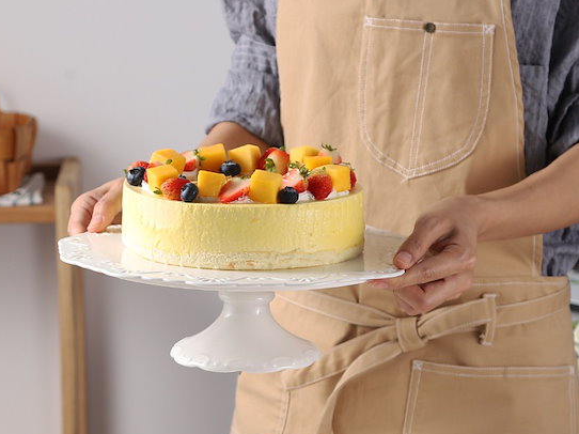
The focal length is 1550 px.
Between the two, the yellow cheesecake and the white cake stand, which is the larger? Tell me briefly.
The white cake stand.
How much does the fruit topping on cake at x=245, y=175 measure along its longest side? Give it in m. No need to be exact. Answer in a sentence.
That's around 0.2 m.
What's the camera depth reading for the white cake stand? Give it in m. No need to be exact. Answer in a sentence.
It's about 1.3 m away.
